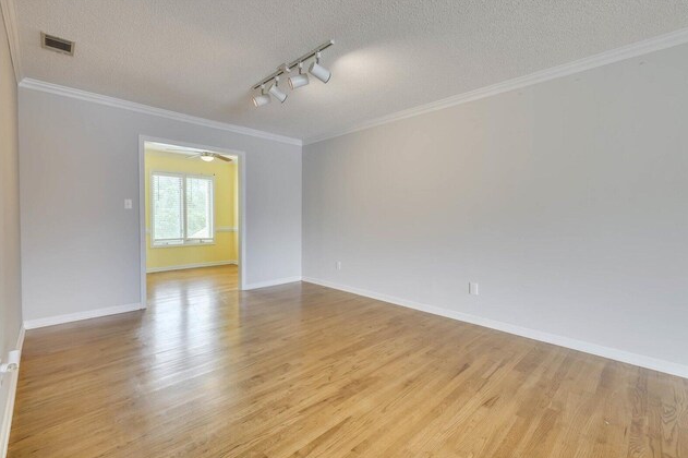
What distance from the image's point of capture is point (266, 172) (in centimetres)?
515

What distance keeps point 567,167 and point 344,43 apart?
2229mm

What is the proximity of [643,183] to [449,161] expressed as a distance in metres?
1.68

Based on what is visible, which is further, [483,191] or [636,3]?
[483,191]

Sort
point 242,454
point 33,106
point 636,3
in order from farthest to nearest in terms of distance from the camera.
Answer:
point 33,106 → point 636,3 → point 242,454

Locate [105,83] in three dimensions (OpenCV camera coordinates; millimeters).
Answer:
(-2392, -1458, 3136)

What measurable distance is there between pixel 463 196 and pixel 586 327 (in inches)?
64.9

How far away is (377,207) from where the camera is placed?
4.48m

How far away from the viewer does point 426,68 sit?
2834mm

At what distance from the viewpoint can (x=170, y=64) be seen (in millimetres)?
2746

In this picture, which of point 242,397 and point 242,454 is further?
point 242,397

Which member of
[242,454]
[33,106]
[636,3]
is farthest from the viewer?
[33,106]

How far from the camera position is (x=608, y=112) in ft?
8.62

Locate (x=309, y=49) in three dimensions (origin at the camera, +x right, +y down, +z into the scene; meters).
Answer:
(-0.28, -1.43, 2.50)

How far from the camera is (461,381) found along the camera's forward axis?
2.29 m

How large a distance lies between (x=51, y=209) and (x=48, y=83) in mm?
1272

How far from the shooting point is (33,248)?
10.4 ft

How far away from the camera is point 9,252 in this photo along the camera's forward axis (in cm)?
207

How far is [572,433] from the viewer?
175 centimetres

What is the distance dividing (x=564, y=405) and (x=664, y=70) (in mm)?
2573

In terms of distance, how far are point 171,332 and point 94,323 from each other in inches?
37.8

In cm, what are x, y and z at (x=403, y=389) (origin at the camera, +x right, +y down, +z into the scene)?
(41, 110, 216)

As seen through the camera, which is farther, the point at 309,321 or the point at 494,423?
the point at 309,321
